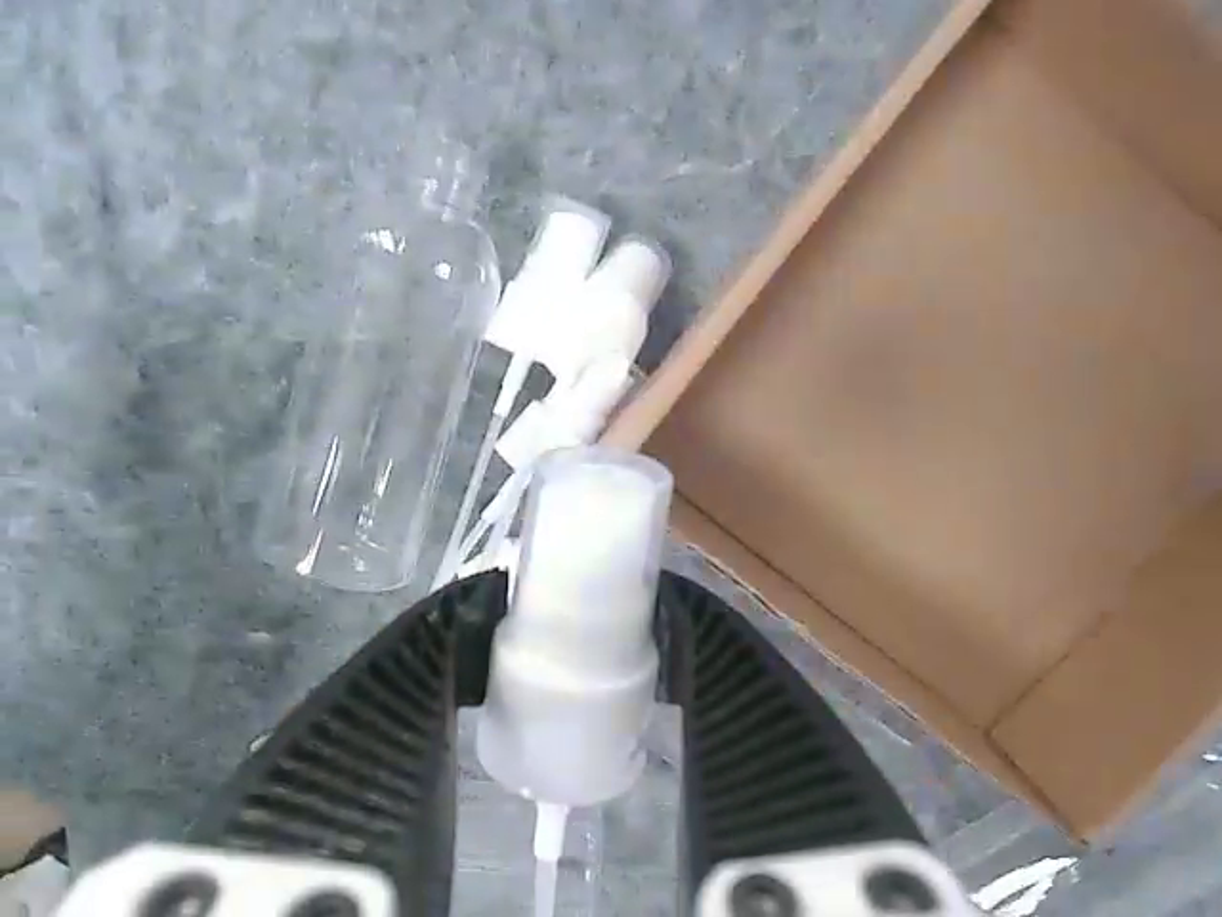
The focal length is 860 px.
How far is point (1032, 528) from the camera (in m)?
0.26
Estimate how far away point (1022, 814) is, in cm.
26.1
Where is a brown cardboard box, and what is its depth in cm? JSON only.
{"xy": [940, 421], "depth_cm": 25.5}
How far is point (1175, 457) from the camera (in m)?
0.26
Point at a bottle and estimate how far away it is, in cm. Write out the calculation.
Position in the image: (384, 377)
Opposite edges: (323, 579), (455, 144)
Apparent size = sqrt((455 - 323)^2 + (579 - 144)^2) = 455 px
Actual size: about 13.1 cm
Distance = focal length * actual size / apparent size = 860 * 13.1 / 455 = 24.8 cm
